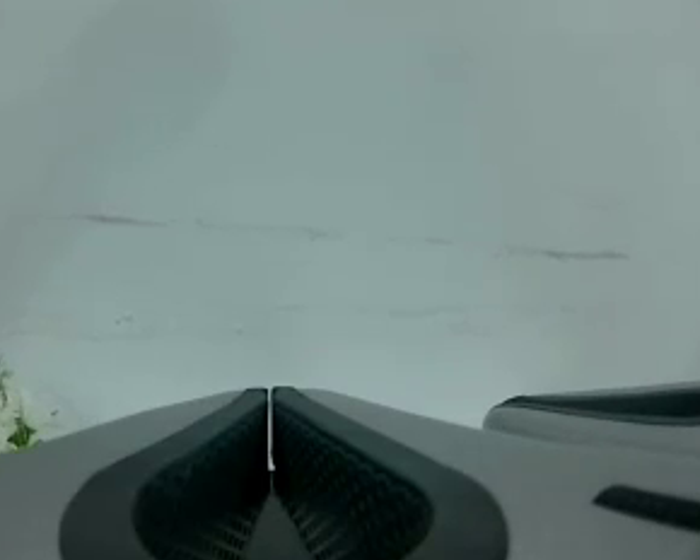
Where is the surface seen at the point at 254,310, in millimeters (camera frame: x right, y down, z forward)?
(-121, 41, 459)

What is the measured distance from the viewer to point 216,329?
445 millimetres

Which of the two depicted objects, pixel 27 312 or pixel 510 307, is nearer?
pixel 27 312

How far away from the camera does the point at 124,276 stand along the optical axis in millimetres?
394

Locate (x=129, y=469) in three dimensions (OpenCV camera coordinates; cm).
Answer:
(-4.1, 3.9, 6.1)

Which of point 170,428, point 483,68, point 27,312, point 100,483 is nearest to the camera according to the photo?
point 100,483

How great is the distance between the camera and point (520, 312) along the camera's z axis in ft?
2.03

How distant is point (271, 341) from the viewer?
1.554 ft

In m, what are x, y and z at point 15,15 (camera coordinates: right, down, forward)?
(-0.434, -0.346, 0.275)

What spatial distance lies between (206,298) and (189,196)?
0.13m

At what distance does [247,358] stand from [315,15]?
0.48 meters

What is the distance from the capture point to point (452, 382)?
588mm

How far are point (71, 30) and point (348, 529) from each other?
0.57m

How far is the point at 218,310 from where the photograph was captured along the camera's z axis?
0.44 metres

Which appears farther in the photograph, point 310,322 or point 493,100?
point 493,100

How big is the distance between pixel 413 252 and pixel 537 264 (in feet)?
0.82

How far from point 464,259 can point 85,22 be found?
2.095ft

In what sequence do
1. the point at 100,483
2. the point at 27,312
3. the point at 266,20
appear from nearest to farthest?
the point at 100,483
the point at 27,312
the point at 266,20

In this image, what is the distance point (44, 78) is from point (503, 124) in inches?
26.97

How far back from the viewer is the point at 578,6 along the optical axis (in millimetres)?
610

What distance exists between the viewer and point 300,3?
0.42 m

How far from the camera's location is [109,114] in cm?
35.4

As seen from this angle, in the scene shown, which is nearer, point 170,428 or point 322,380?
point 170,428
